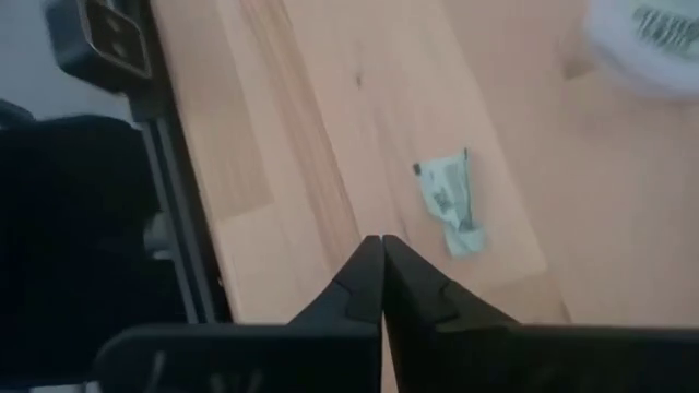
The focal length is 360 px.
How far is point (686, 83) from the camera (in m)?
0.157
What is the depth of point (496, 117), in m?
0.201
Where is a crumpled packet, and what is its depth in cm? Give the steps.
Position in the image: (450, 201)
Edges: (440, 158), (468, 253)
Size in pixels = √((468 - 440)² + (253 - 158)²) = 99 px
True size ≈ 5.6 cm
Distance from the camera = focal length · true size / size in pixels = 360 · 5.6 / 99 = 20.4 cm
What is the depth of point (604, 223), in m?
0.185
